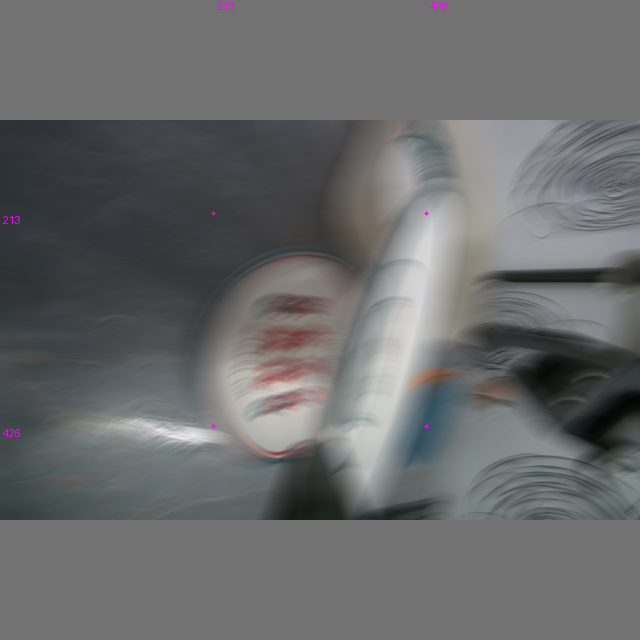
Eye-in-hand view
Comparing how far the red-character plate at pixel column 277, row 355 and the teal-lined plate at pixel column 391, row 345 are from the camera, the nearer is the teal-lined plate.
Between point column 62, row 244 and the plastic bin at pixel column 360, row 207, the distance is 22.1 centimetres.
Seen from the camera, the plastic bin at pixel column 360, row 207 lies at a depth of 22.3 centimetres.
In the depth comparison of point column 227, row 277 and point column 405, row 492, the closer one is point column 227, row 277.
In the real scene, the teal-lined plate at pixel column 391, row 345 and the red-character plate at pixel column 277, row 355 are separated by 12.1 centimetres, point to point.
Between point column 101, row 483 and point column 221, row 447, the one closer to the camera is point column 101, row 483.
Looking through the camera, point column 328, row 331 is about 26.8 centimetres away.
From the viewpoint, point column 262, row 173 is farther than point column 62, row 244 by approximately 7.3 centimetres.
